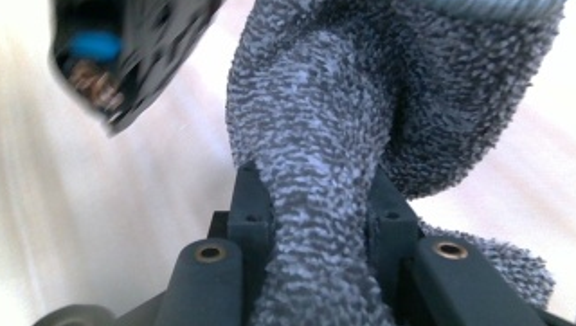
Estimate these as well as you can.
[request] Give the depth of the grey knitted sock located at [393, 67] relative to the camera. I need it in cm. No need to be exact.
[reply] From the viewpoint of this photo, the grey knitted sock located at [393, 67] is 9 centimeters away.
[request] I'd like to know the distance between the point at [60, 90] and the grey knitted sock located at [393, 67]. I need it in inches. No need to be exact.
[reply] Between the point at [60, 90] and the grey knitted sock located at [393, 67], the distance is 9 inches.
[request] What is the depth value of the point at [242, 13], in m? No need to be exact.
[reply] The range from the camera to the point at [242, 13] is 0.26 meters.
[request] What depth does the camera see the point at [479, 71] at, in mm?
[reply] From where the picture was taken, the point at [479, 71] is about 82 millimeters away.
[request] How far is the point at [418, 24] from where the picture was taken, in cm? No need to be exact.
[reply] From the lens, the point at [418, 24] is about 8 centimeters away.
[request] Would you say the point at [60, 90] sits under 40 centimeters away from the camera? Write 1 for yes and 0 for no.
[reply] 1
